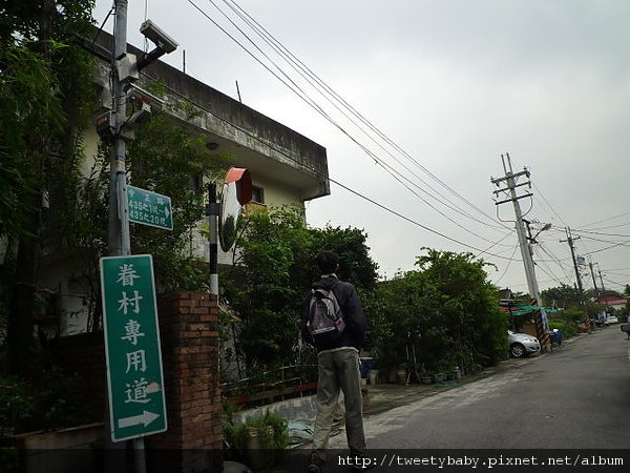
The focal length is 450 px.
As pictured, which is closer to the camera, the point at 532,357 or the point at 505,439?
the point at 505,439

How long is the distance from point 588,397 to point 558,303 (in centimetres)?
7774

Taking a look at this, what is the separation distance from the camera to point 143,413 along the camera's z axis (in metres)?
3.48

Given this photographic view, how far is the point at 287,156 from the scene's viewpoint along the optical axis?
469 inches

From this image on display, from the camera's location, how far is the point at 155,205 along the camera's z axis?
430 centimetres

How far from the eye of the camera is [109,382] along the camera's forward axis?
133 inches

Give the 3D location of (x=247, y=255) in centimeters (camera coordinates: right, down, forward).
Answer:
(-124, 36, 830)

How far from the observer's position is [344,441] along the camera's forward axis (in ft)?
17.5

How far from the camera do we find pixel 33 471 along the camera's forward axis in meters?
3.64

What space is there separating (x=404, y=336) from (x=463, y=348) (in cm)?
236

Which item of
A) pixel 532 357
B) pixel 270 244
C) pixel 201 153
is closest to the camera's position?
pixel 201 153

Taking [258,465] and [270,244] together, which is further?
[270,244]

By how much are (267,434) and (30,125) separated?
3.85 meters

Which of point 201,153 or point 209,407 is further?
point 201,153

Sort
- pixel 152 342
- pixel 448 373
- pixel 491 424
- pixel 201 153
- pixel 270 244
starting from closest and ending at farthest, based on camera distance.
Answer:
1. pixel 152 342
2. pixel 491 424
3. pixel 201 153
4. pixel 270 244
5. pixel 448 373

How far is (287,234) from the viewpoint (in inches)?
350

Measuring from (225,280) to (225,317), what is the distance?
790 millimetres

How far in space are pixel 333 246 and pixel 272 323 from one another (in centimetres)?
247

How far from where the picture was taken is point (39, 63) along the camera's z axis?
3.47 m

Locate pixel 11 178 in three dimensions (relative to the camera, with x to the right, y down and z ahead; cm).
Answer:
(-236, -45, 352)

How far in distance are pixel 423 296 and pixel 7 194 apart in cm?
1178

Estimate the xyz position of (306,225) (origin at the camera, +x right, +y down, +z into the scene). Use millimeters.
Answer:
(-215, -265, 10883)

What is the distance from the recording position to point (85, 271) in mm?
6664
